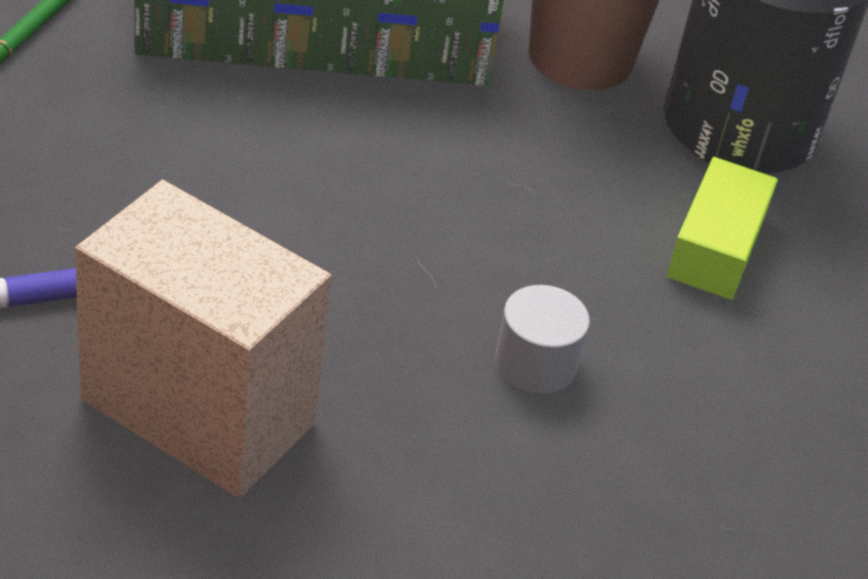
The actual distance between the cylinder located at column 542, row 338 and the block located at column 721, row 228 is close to 12.0 cm.
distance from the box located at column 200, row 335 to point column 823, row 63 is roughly 34.5 cm
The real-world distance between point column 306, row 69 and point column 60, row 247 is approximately 17.6 cm.
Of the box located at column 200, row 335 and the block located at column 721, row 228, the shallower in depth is the box.
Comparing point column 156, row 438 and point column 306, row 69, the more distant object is point column 306, row 69.
